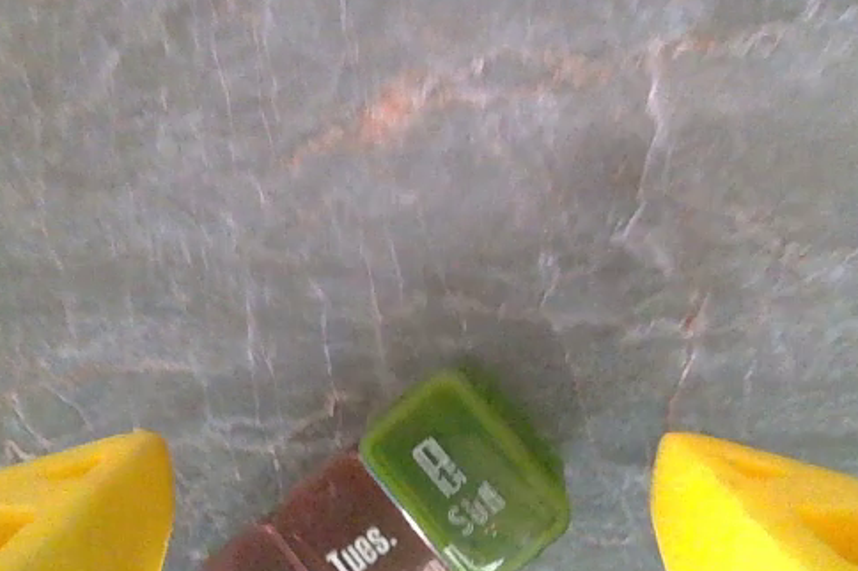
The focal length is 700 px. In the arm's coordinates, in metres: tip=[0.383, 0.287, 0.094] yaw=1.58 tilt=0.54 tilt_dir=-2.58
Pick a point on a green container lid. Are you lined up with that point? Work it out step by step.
Green container lid: at (451, 451)
Where the gripper would land: (506, 354)
Gap right in the picture ≈ -0.007 m
Gap up in the picture ≈ -0.016 m
Picture right, in the arm's axes = (cos(yaw), sin(yaw)) = (cos(1.58), sin(1.58)) = (-0.009, 1.000)
Picture up, in the arm's axes = (-sin(yaw), cos(yaw)) = (-1.000, -0.009)
Move = gap right * picture right + gap up * picture up = -0.007 * (-0.009, 1.000) + (-0.016) * (-1.000, -0.009) = (0.016, -0.007) m
Target = tip + move = (0.383, 0.287) + (0.016, -0.007) = (0.399, 0.280) m
Length of the move = sqrt(0.016^2 + (-0.007)^2) = 0.017 m
Lined up (within 0.02 m)? 0.017 < 0.02, so yes
